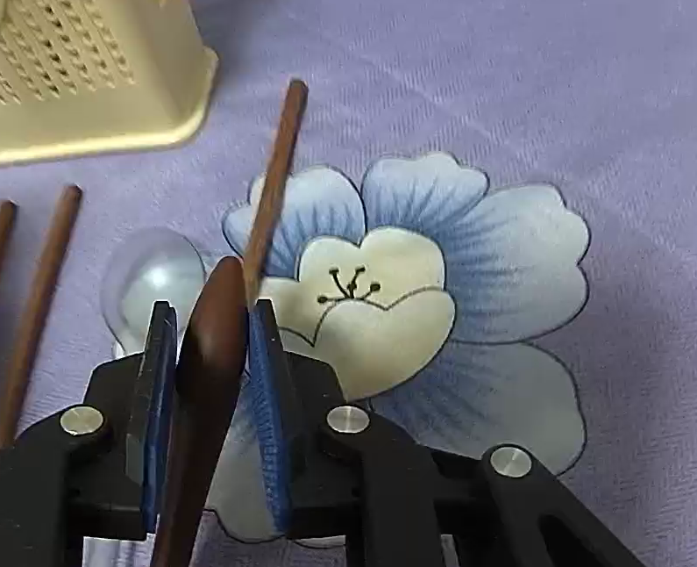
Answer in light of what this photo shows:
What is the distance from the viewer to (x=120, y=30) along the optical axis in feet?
0.516

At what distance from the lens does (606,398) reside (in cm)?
13.5

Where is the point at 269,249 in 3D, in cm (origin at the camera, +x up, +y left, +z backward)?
(1.1, 2.6, -17.6)

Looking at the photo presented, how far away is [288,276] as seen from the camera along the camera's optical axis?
6.71 inches

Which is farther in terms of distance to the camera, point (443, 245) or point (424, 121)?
point (424, 121)

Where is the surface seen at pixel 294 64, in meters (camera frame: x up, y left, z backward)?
(0.094, 0.021, -0.220)

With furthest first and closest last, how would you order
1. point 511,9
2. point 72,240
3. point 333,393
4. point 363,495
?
point 511,9
point 72,240
point 333,393
point 363,495

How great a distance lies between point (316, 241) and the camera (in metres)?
0.176

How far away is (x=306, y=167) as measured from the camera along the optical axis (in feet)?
0.629

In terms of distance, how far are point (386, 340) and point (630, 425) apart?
3.00 inches

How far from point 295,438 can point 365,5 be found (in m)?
0.217

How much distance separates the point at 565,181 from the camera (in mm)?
170

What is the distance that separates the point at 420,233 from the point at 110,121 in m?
0.132

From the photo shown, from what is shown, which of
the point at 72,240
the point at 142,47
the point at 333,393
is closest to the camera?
the point at 333,393

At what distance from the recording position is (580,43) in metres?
0.200

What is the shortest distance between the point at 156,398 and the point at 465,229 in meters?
0.113

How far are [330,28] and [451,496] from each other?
0.698 feet

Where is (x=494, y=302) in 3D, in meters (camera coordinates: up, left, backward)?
(-0.007, -0.043, -0.156)

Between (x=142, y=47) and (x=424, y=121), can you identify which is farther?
(x=424, y=121)

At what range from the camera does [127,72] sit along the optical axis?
174mm

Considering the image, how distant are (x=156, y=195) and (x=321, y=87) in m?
0.080

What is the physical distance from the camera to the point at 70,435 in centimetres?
7.2
